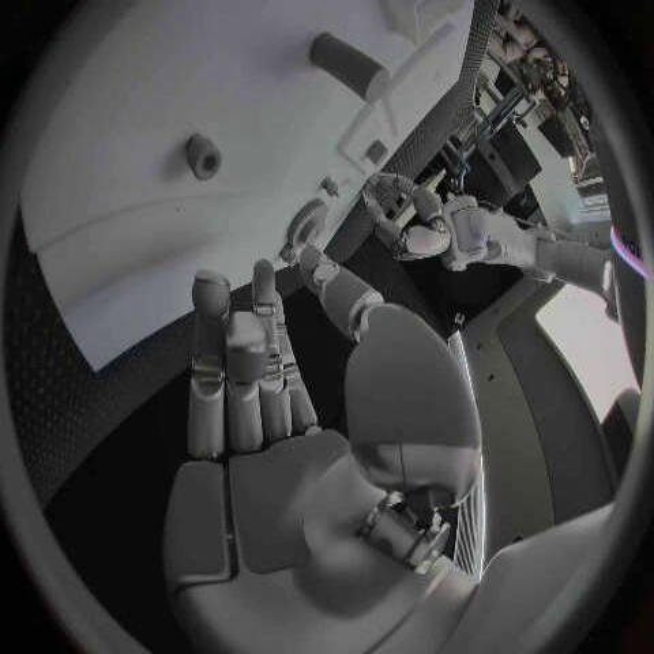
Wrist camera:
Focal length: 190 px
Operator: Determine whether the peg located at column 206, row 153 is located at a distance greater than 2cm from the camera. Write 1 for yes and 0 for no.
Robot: 1
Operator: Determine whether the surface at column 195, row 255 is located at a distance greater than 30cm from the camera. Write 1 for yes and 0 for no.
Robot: 0
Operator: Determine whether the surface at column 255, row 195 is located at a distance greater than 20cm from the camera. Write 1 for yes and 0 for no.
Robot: 0
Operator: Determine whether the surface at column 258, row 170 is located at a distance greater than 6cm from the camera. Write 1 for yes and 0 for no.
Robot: 1
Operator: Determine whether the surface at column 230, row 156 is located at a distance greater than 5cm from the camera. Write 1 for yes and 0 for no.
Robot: 1
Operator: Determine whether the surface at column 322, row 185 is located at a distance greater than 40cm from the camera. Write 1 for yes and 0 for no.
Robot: 0
